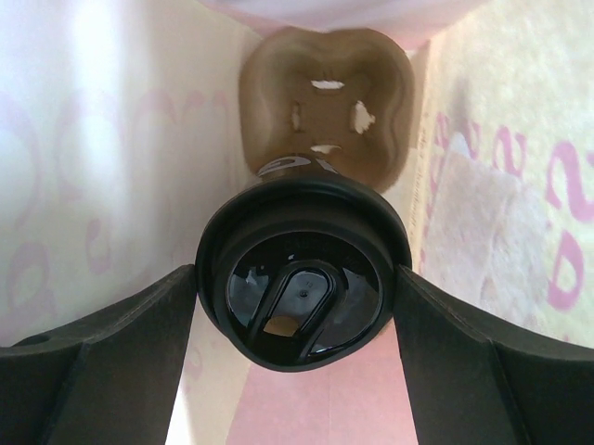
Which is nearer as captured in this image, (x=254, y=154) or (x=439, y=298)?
(x=439, y=298)

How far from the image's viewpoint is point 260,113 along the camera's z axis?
0.670 ft

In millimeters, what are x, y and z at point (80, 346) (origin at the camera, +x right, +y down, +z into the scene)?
(-42, 23, 69)

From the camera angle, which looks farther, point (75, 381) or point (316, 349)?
point (316, 349)

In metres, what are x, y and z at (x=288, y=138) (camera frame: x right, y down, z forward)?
(-0.005, -0.052, 0.215)

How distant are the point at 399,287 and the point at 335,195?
0.042 metres

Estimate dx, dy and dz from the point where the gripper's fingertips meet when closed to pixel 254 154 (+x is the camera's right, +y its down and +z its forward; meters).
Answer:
(-0.023, -0.061, 0.062)

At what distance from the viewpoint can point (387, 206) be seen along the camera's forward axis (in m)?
0.140

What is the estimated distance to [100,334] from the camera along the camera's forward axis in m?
0.078

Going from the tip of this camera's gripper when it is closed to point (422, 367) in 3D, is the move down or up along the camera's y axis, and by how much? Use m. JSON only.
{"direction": "down", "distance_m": 0.024}

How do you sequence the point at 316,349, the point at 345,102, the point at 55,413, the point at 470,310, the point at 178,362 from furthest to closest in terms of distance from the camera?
the point at 345,102, the point at 316,349, the point at 178,362, the point at 470,310, the point at 55,413

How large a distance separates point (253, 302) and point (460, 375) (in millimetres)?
76

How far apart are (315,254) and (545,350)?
7.9 cm

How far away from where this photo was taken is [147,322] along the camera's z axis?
3.87 inches

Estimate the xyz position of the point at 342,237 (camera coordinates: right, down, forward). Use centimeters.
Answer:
(1.5, 0.4, 12.6)

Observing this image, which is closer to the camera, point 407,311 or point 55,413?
point 55,413

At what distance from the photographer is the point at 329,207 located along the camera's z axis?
5.21 inches

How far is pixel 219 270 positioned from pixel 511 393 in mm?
94

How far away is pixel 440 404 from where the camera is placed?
0.097 metres

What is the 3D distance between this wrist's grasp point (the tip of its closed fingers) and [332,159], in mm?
95

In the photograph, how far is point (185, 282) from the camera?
0.428 feet

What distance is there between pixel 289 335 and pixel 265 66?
13.9 centimetres

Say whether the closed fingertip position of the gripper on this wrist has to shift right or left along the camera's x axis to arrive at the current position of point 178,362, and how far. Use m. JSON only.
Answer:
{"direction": "left", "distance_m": 0.039}

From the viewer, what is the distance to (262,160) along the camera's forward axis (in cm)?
21.3

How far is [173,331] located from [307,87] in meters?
0.150

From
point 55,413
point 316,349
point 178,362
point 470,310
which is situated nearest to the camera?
point 55,413

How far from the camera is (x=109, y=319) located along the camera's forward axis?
0.290 ft
